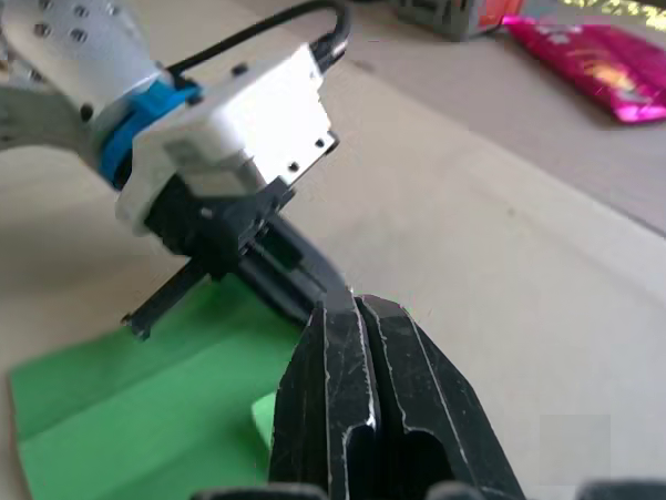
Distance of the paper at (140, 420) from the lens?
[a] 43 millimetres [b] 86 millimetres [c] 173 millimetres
c

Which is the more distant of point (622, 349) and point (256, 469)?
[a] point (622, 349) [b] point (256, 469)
a

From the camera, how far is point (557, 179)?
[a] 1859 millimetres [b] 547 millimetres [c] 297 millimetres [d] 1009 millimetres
c

